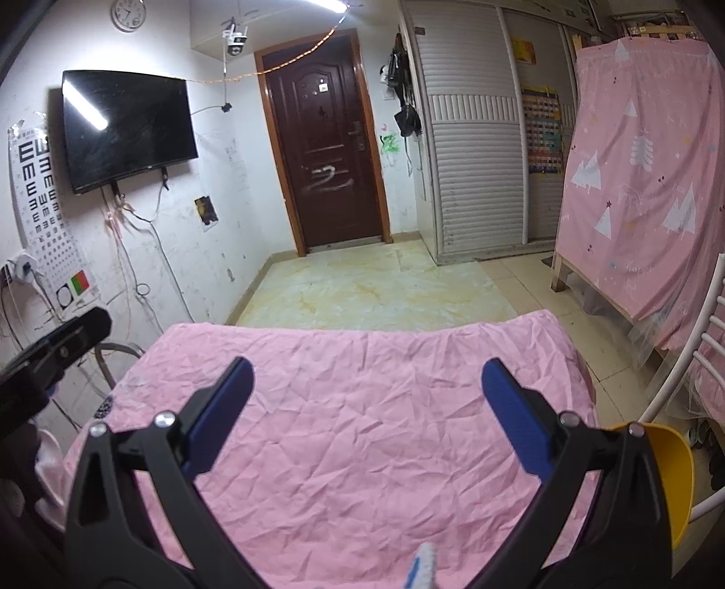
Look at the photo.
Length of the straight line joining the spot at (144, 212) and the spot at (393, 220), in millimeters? Around 2039 mm.
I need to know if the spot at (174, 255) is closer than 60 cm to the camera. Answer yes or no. No.
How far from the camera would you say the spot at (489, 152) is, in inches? Around 64.1 in.
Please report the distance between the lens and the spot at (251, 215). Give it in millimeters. Around 2282 mm.
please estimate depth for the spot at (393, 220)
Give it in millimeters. Around 2528 mm.
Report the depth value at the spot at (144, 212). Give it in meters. Around 0.992 m.
